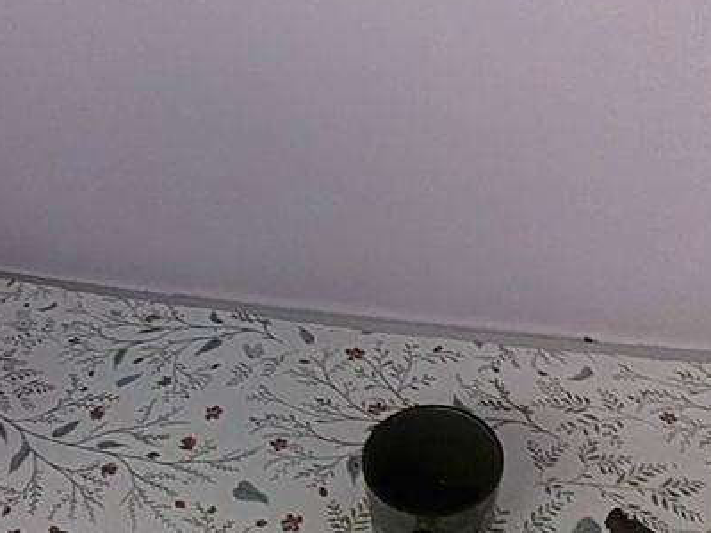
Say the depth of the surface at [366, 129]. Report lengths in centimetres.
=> About 52.8cm.
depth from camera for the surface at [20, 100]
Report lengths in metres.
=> About 0.611m.
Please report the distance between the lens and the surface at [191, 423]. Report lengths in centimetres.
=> About 51.8cm.
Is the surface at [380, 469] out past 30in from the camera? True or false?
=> False.
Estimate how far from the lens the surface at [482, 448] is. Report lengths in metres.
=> About 0.382m.
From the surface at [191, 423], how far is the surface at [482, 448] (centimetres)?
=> About 26.7cm.
